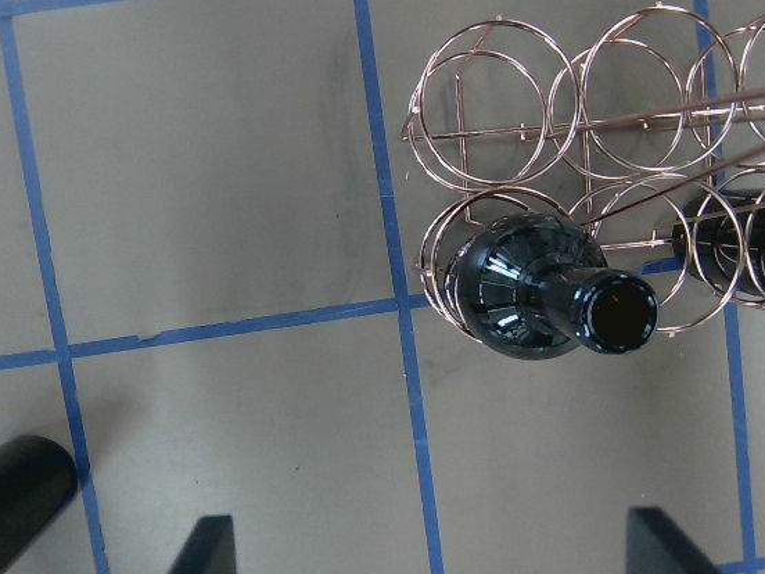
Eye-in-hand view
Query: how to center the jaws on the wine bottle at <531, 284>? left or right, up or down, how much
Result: 5.2 cm to the right; 5.0 cm up
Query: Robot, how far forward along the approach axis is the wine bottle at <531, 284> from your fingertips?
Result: 11.5 cm
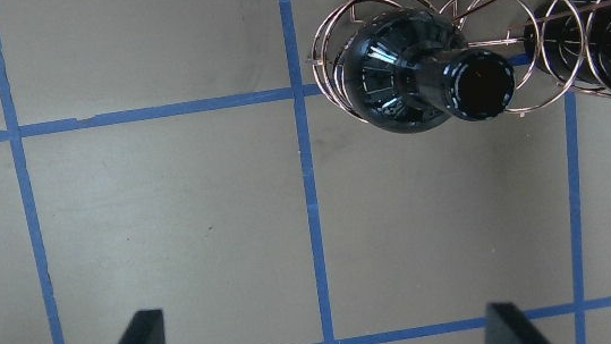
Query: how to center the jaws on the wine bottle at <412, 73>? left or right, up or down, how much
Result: 5.0 cm to the right; 7.4 cm up
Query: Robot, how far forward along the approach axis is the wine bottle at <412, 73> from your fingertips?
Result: 10.0 cm
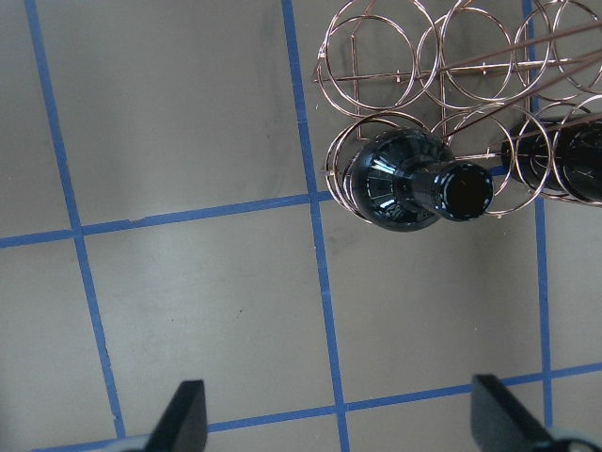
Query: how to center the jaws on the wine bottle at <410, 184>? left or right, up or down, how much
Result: 4.9 cm to the right; 7.4 cm up
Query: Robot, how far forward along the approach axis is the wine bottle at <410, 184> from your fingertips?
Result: 9.4 cm
